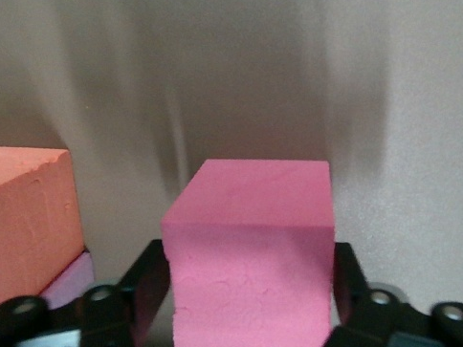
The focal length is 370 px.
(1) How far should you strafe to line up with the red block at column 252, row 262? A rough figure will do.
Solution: right 3 mm
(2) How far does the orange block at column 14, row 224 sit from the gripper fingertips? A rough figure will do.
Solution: 102 mm
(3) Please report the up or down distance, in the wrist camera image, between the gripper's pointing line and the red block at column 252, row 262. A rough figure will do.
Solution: up 21 mm
